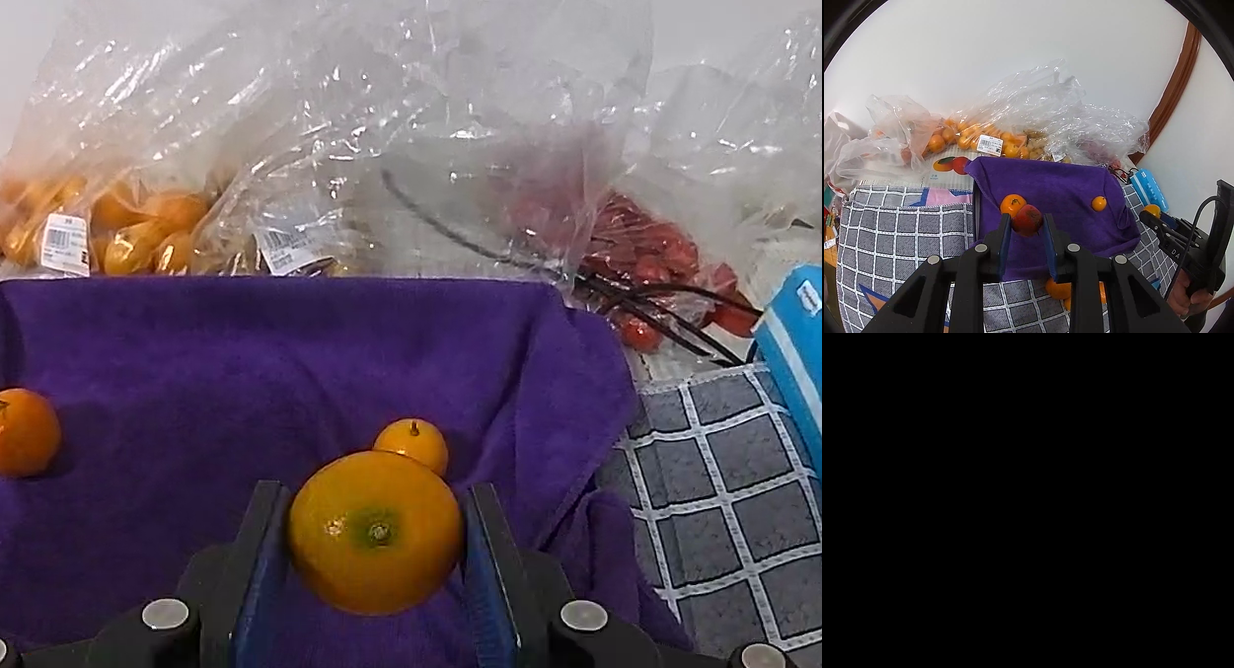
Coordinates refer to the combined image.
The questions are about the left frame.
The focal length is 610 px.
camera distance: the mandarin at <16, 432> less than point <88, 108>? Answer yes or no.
Yes.
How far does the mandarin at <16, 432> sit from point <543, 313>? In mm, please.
256
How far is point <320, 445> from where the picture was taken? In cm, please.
26.8
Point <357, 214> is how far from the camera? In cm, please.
31.7
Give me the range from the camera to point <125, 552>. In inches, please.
8.9
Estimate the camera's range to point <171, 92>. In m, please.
0.330
